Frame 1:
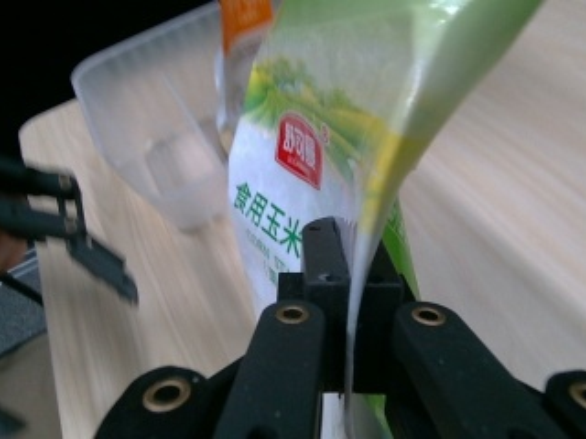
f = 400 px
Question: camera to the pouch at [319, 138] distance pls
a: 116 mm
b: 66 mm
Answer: a: 116 mm

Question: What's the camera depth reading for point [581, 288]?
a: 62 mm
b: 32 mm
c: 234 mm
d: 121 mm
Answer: c: 234 mm

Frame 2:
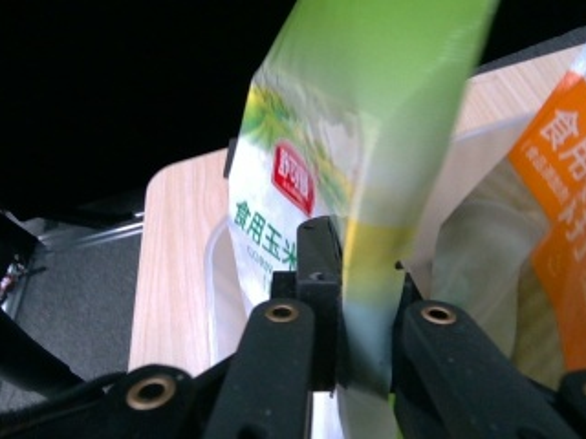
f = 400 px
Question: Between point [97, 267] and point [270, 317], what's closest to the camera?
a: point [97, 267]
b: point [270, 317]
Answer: b: point [270, 317]

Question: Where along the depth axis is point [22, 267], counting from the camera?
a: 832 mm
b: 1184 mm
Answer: b: 1184 mm

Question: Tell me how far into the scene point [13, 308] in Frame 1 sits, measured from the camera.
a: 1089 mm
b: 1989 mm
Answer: a: 1089 mm

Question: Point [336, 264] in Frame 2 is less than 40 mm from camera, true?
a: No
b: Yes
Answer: a: No

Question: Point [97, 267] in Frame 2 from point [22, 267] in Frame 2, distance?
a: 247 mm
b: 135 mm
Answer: a: 247 mm

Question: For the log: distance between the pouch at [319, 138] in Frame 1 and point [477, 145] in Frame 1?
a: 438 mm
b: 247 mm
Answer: b: 247 mm

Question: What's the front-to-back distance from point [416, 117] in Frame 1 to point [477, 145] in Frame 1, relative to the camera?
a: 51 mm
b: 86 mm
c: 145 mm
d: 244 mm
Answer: d: 244 mm

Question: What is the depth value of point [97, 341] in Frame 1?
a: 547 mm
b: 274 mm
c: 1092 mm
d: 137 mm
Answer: b: 274 mm

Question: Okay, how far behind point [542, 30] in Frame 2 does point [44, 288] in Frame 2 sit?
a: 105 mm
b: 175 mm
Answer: b: 175 mm

